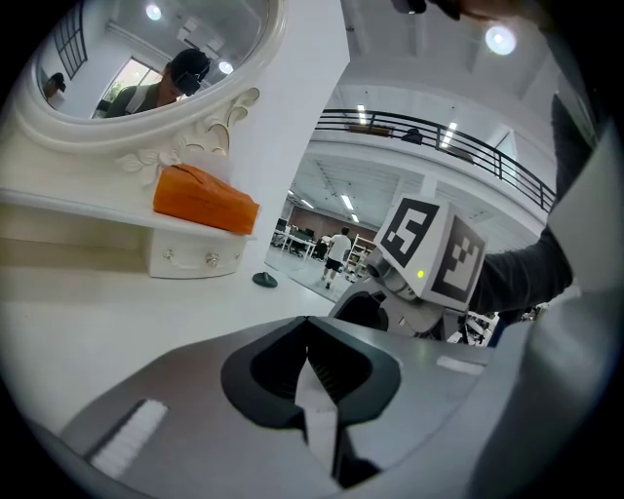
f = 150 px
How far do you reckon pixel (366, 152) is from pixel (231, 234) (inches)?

About 103.6 in apart.

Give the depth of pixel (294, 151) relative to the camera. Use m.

It's 0.513 m away.

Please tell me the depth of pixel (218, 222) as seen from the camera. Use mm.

The camera is 204 mm from pixel (218, 222).

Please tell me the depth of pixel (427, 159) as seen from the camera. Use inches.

I'd say 65.8 in.

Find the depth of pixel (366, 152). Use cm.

206.2 cm.

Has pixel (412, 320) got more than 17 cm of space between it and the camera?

No.

